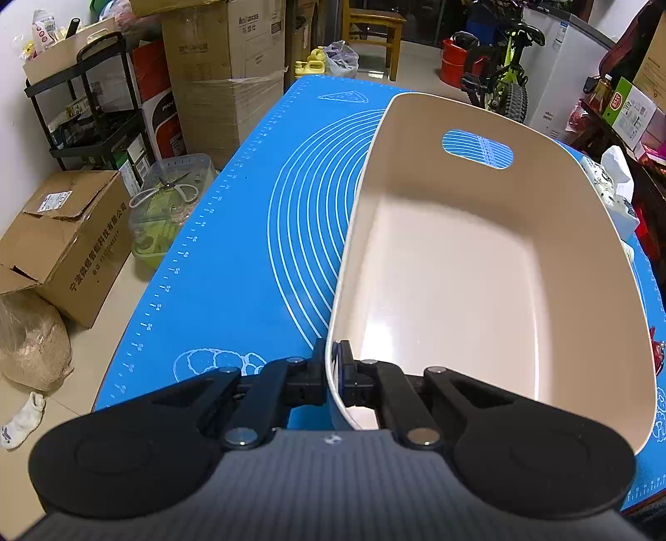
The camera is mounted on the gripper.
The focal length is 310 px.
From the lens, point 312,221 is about 0.313 metres away.
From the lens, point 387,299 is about 0.260 metres away.
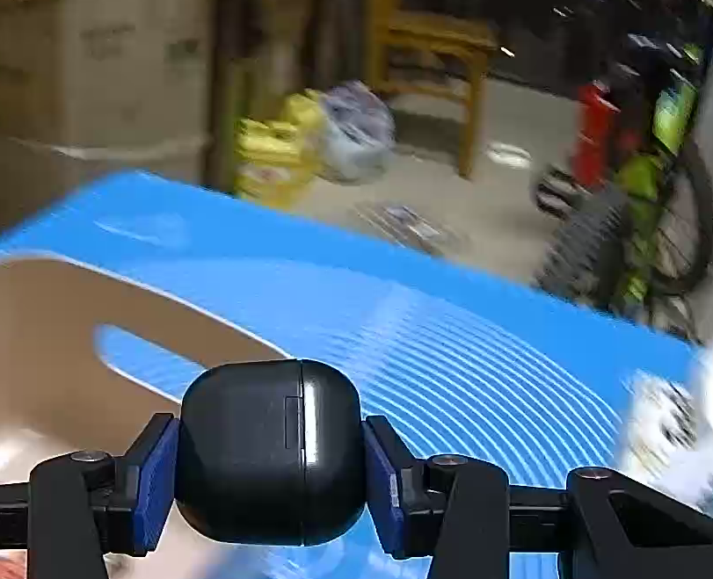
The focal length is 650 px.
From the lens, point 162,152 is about 1.187 metres away.
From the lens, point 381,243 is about 0.637 metres away.
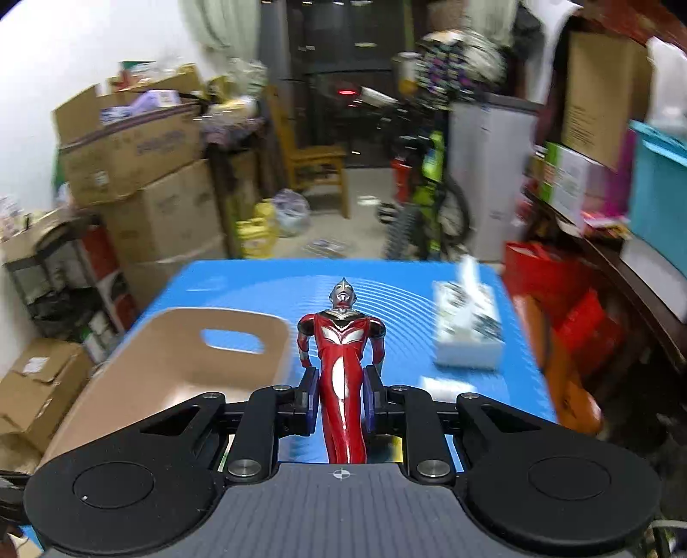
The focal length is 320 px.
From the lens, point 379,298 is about 0.557 metres away.
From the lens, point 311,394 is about 0.106 metres away.
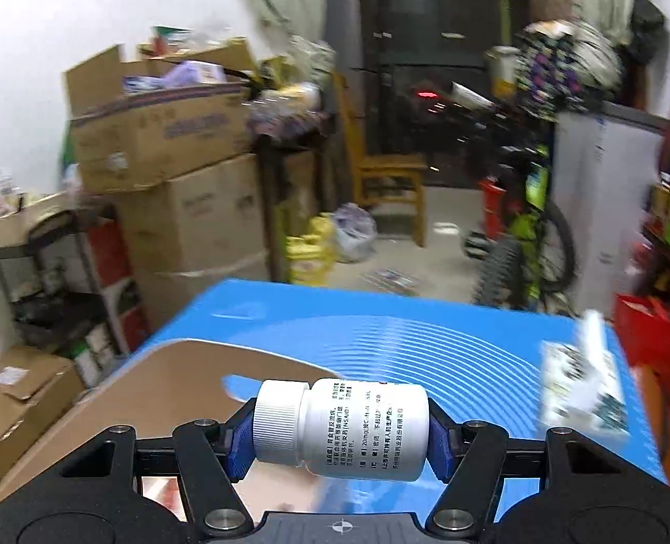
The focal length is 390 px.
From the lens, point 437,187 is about 3.151 metres away.
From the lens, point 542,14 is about 1.798 metres away.
